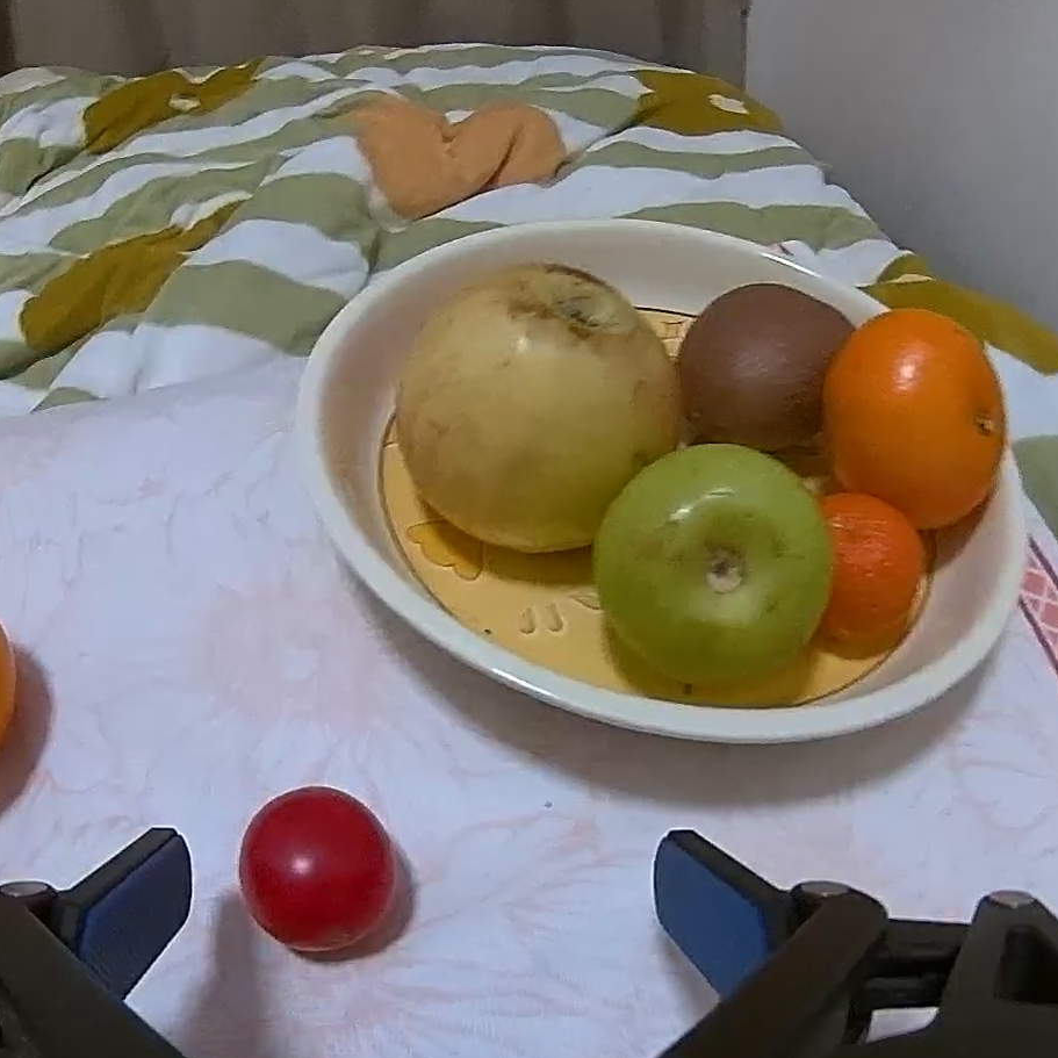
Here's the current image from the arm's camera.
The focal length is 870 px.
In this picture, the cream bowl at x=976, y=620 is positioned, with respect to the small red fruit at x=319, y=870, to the right.
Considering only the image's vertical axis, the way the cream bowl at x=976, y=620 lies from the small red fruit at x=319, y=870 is up.
